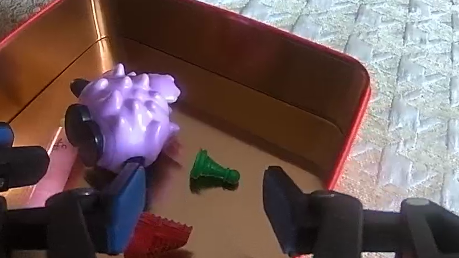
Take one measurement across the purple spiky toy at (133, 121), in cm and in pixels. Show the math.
Real size ≈ 5.6 cm
Edge pixels: (68, 108), (177, 130)
Size in pixels = √((177 - 68)² + (130 - 108)²) = 111 px
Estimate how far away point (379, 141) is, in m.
0.247
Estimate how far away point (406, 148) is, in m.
0.242
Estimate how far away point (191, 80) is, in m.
0.272
